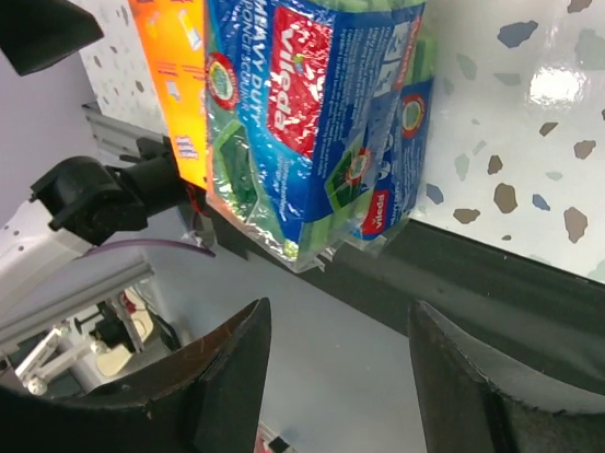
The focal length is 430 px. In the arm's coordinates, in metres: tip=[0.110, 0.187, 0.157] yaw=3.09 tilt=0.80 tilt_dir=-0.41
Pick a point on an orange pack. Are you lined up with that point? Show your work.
Orange pack: at (166, 12)
Going straight down, the gripper lands at: (528, 173)
Gap right in the picture ≈ -0.200 m
Gap up in the picture ≈ 0.071 m
Picture right, in the arm's axes = (cos(yaw), sin(yaw)) = (cos(3.09), sin(3.09)) = (-0.999, 0.052)
Picture up, in the arm's axes = (-sin(yaw), cos(yaw)) = (-0.052, -0.999)
Move = gap right · picture right + gap up · picture up = -0.200 · (-0.999, 0.052) + 0.071 · (-0.052, -0.999) = (0.196, -0.081) m
Goal = tip + move = (0.110, 0.187) + (0.196, -0.081) = (0.306, 0.106) m
Length of the move = √(0.196² + (-0.081)²) = 0.212 m
Lined up (within 0.02 m)? 0.212 ≥ 0.02, so no
